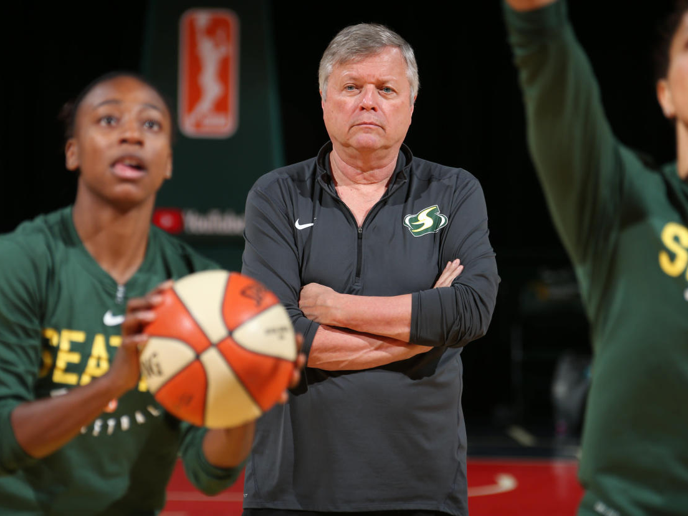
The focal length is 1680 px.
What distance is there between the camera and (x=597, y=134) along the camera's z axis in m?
4.03

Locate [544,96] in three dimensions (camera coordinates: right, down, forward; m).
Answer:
(0.46, -0.37, 3.88)

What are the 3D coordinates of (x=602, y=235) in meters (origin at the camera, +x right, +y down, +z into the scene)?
(0.64, -0.06, 4.15)

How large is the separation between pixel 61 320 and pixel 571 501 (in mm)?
8980

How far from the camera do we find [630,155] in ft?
14.2

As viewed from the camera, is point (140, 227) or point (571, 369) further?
point (571, 369)

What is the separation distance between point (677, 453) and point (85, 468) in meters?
2.37

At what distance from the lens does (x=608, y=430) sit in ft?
13.0

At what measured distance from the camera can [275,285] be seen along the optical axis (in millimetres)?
5256

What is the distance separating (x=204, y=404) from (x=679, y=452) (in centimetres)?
120

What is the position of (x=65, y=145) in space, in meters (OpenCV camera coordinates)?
(-1.02, -0.41, 6.17)

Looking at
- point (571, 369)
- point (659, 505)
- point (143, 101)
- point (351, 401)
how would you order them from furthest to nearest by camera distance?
point (571, 369) → point (143, 101) → point (351, 401) → point (659, 505)

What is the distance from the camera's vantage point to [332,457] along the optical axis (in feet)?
16.5

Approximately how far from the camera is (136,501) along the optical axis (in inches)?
224

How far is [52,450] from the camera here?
5178 mm

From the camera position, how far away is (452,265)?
5.40 metres

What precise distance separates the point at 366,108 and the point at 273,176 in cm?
50

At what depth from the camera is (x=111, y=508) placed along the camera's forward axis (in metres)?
5.60

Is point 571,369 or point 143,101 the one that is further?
point 571,369

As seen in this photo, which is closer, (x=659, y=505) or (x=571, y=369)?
(x=659, y=505)

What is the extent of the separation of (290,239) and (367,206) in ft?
1.06

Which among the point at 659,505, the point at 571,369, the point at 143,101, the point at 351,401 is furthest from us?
the point at 571,369

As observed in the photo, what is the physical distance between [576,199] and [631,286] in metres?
0.25
